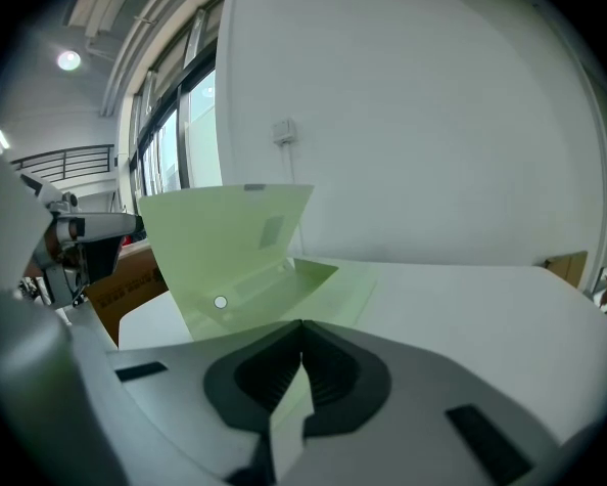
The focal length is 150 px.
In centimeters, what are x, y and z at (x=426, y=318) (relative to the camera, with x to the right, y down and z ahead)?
(22.1, 13.5, 21.4)

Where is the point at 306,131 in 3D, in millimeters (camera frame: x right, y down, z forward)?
(9, -411, 493)

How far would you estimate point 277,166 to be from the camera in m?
0.58

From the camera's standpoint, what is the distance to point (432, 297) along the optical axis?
25.7 cm

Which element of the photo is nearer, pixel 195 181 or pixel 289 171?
pixel 289 171

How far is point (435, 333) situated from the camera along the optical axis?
0.18m

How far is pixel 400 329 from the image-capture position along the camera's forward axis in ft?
0.69

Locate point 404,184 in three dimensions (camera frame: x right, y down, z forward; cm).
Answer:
(31.9, -18.6, 41.8)

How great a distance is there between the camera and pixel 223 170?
0.66 m

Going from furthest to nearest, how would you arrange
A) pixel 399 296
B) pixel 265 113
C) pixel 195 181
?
pixel 195 181 > pixel 265 113 > pixel 399 296

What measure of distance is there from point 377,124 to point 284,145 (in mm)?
346

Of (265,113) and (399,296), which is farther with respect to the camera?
(265,113)

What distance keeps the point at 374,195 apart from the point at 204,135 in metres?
1.58

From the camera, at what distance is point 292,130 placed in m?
0.50

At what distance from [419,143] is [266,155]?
0.56 metres

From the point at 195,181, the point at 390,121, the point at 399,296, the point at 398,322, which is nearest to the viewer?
the point at 398,322

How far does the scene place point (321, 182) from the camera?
1.730 feet

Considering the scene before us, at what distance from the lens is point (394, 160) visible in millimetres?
409

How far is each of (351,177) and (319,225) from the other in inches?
8.14

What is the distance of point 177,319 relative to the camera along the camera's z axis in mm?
291

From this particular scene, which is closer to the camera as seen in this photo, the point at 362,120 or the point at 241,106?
the point at 362,120

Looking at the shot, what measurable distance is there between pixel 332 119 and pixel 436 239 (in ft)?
1.77

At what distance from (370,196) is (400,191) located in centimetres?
9.8
